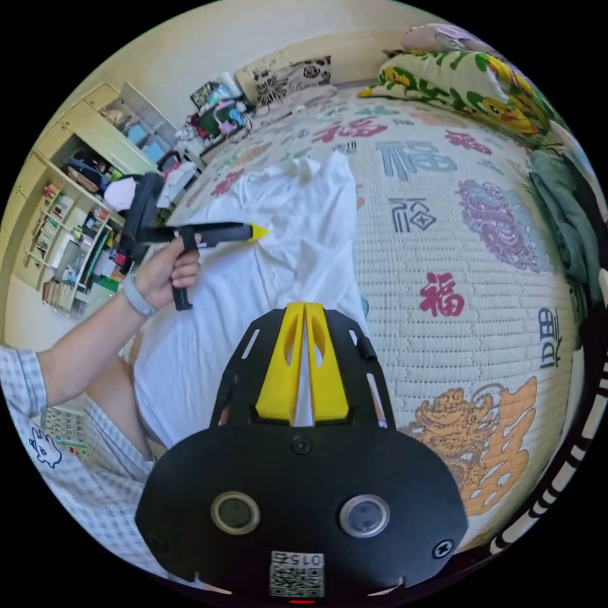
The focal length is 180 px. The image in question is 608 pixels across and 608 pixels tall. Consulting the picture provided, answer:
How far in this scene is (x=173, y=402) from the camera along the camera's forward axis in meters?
0.238

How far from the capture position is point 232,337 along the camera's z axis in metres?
0.221

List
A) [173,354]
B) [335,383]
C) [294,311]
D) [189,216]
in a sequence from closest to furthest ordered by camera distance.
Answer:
[335,383] → [294,311] → [173,354] → [189,216]

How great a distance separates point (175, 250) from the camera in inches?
7.82

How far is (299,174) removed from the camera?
27.8 cm

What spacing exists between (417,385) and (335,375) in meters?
0.112

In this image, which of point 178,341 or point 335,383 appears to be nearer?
point 335,383

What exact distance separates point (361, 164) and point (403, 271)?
0.770ft

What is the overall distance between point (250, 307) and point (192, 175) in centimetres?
159.3

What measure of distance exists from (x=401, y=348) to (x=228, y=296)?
0.231 metres

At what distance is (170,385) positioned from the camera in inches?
9.94

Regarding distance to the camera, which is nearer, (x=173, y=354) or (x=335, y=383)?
(x=335, y=383)

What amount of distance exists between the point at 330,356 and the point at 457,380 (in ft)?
0.444

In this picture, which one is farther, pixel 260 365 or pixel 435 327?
pixel 435 327

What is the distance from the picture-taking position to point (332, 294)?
18.6 cm

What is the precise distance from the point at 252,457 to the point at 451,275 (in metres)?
0.211

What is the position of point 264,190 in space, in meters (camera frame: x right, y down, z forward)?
(-0.085, -0.243, 0.315)

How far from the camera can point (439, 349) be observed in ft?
0.432

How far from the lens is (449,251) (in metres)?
0.152

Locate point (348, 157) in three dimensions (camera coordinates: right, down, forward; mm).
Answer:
(85, -299, 272)

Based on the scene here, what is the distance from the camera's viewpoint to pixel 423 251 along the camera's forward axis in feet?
0.540

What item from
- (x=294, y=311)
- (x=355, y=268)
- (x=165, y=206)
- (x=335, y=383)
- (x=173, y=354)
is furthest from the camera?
(x=165, y=206)

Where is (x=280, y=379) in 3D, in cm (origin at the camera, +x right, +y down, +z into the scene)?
(-1.1, 3.0, 7.0)
